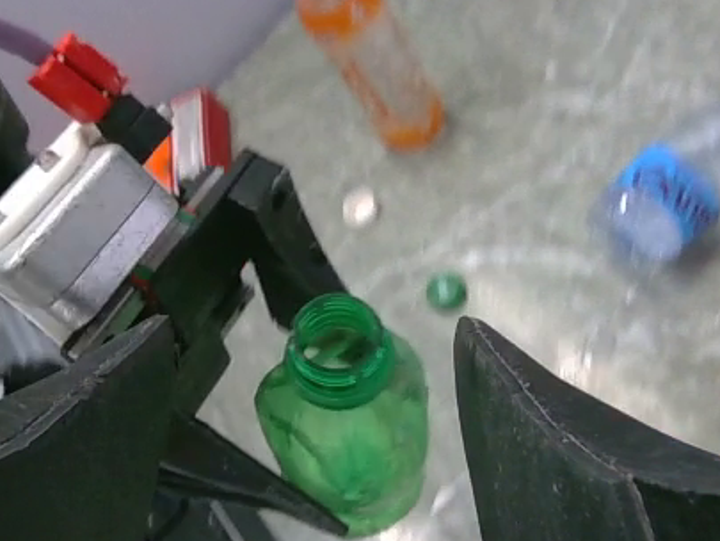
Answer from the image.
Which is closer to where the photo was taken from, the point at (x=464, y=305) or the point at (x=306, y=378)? The point at (x=306, y=378).
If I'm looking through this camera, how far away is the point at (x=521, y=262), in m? Approximately 0.54 meters.
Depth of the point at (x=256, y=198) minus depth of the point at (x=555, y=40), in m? Approximately -0.38 meters.
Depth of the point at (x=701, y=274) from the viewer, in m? Approximately 0.48 meters.
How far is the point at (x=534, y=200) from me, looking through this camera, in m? Approximately 0.56 meters.
